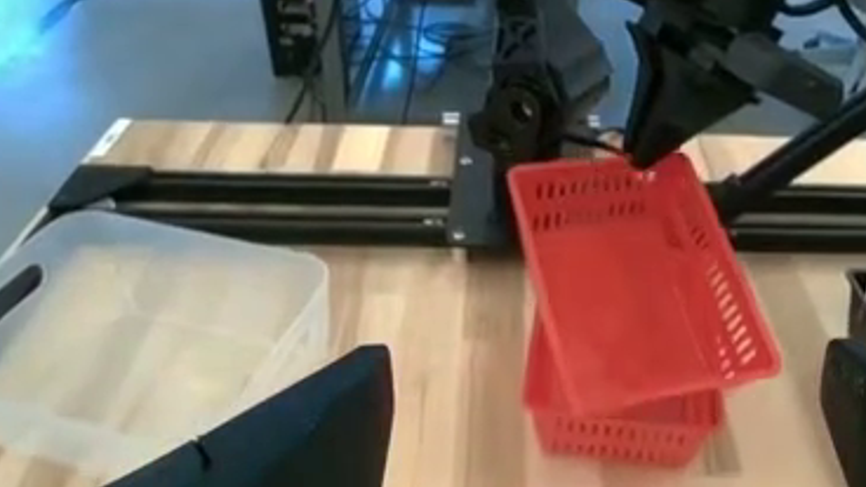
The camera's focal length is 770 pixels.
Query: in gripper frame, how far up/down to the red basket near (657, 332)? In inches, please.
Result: Down: 7 inches.
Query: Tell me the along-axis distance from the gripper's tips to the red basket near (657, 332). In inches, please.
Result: About 14 inches.
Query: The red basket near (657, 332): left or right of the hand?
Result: Right.
